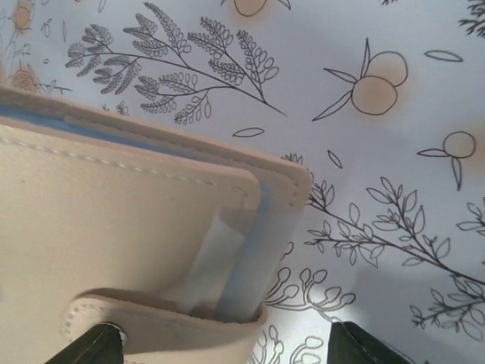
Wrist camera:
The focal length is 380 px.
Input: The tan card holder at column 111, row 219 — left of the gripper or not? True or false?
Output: true
